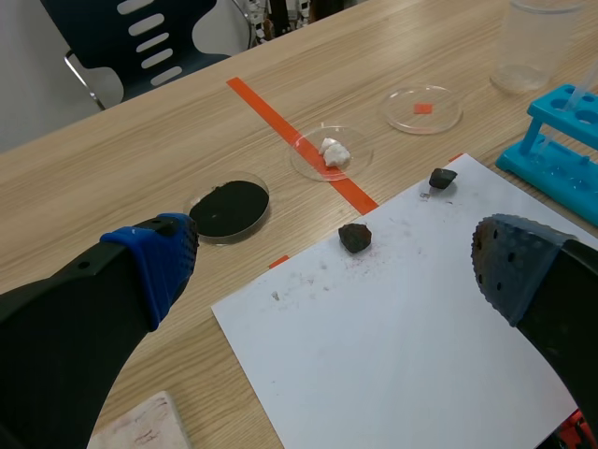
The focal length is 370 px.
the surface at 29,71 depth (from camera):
44.6 inches
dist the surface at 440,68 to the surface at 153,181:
15.7 inches
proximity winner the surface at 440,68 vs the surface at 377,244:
the surface at 377,244
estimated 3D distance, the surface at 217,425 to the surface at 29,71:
52.9 inches
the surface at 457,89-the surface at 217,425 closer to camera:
the surface at 217,425
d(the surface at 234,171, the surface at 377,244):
7.3 inches
